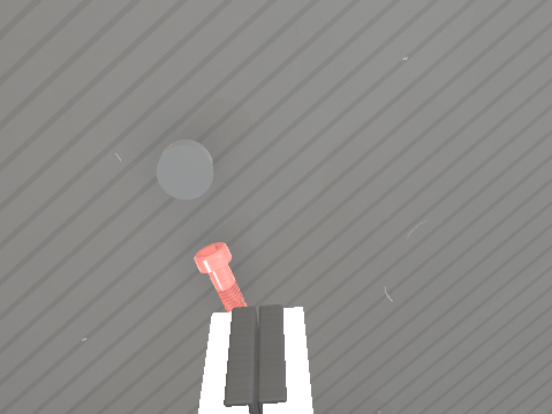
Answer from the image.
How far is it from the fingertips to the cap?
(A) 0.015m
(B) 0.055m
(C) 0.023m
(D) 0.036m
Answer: (B)
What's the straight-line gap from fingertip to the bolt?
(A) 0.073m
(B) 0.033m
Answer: (B)
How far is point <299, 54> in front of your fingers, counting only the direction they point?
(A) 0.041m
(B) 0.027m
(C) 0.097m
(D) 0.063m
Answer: (D)
